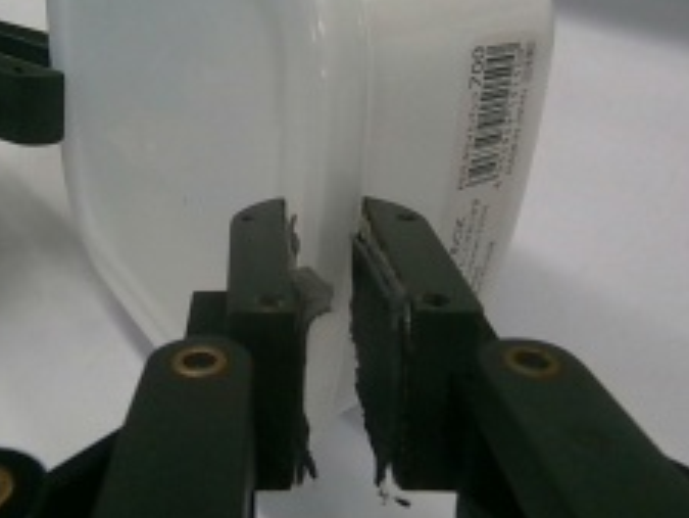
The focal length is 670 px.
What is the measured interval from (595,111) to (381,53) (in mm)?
135

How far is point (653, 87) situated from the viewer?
210 millimetres

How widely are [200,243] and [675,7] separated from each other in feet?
0.568

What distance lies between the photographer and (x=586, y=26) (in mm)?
231

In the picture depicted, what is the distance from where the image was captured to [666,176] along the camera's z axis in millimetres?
194

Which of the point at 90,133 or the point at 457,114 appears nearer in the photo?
the point at 457,114

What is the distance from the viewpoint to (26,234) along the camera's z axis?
0.898 ft

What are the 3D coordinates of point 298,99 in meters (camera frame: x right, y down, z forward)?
(-0.007, -0.023, 0.096)

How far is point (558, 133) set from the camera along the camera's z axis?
0.213 m

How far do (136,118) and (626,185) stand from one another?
13.6 cm

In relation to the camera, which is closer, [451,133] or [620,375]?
[451,133]

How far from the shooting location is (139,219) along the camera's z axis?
17.8cm

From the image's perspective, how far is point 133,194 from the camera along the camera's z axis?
0.177 metres

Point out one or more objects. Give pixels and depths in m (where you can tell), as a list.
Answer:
- barcode label (500, 118)
- container (231, 65): 0.115 m

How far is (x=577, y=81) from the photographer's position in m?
0.221

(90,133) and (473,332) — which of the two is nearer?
(473,332)

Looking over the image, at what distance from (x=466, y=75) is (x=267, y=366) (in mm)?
68

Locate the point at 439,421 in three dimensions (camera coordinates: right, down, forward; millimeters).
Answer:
(10, 18, 79)
